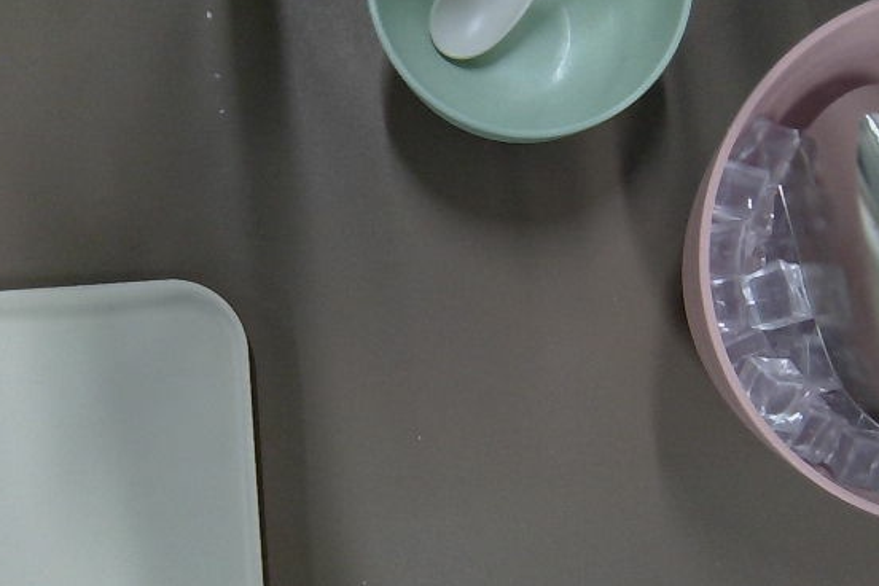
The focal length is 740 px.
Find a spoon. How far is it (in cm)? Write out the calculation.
Pixel: (867, 198)
Opposite edges: (863, 88), (863, 410)
Size in pixels = 410 - 88 = 322 px
Actual size: about 13.0 cm
Distance from the camera = focal length * actual size / size in pixels = 740 * 13.0 / 322 = 29.9 cm
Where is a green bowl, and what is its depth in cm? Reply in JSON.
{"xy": [586, 51], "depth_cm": 34.6}
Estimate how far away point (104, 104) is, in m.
0.35
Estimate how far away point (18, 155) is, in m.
0.35
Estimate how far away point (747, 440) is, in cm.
35.9
